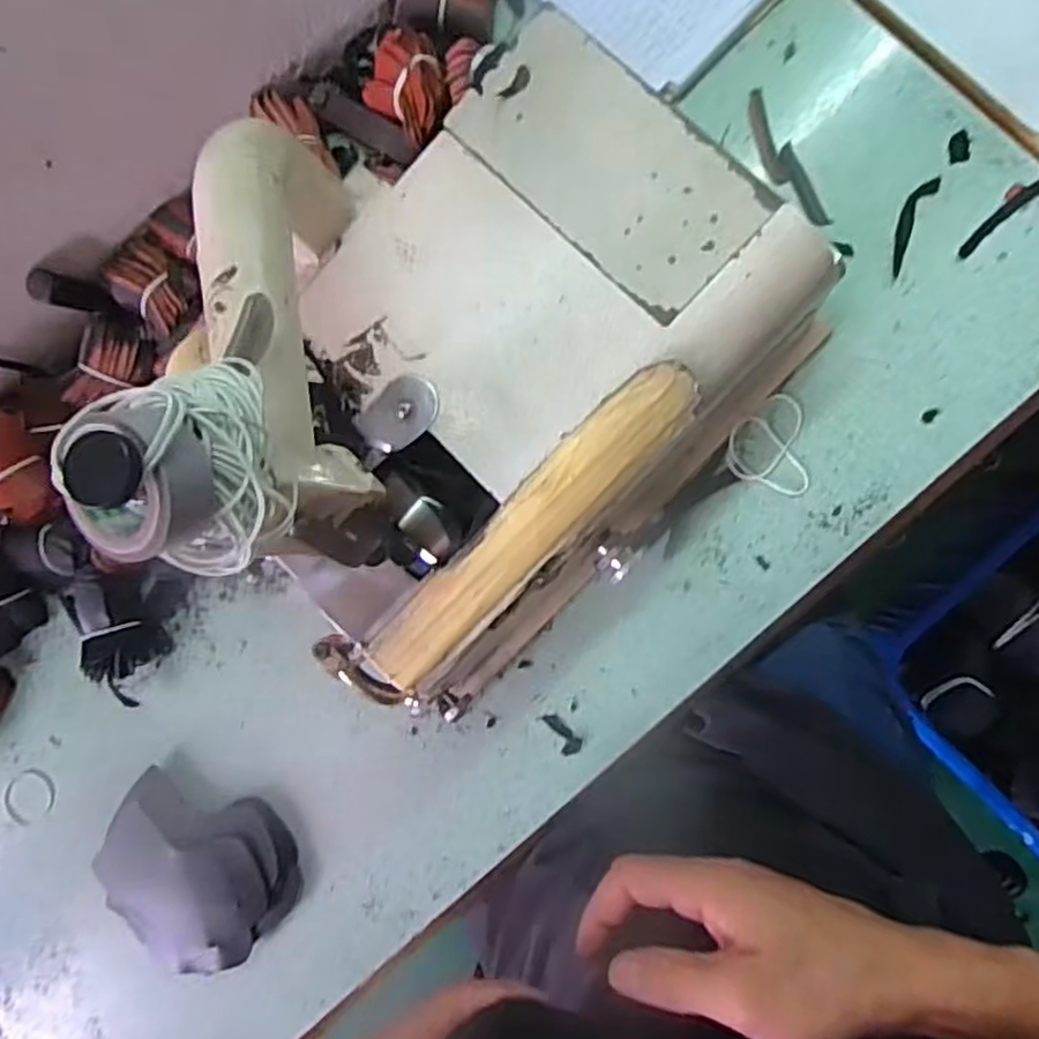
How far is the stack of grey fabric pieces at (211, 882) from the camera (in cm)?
58.4
